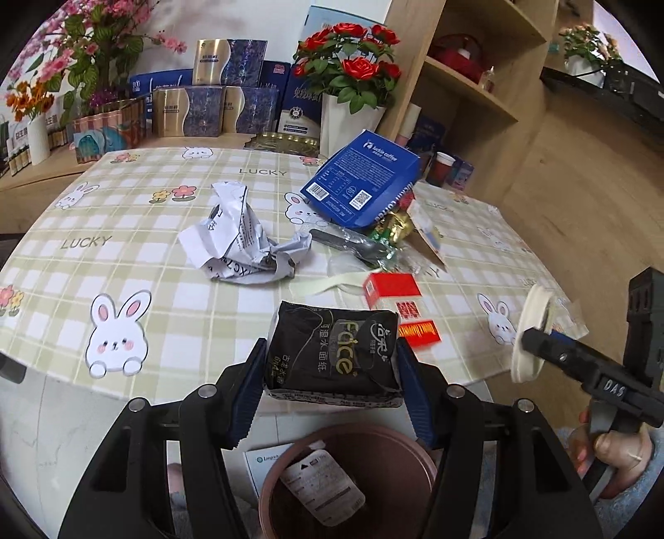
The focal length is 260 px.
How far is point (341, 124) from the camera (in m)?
0.58
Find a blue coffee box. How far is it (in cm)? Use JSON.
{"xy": [361, 183], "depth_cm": 34.3}
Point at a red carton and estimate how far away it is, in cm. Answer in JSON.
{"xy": [394, 290], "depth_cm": 26.0}
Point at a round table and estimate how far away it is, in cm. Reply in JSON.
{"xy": [125, 249], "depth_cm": 23.6}
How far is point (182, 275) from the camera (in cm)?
23.8
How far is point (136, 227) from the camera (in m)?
0.27
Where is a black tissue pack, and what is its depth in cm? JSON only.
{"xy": [332, 353], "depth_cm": 10.8}
